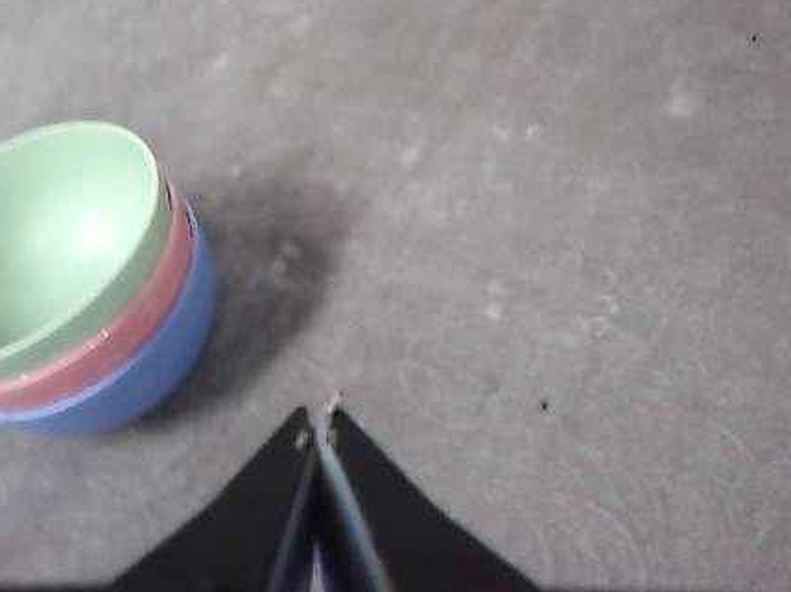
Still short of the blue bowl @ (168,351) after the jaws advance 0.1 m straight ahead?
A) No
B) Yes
B) Yes

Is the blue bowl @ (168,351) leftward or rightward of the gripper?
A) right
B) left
B) left

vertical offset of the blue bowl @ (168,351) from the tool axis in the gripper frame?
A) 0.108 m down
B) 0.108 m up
A) 0.108 m down

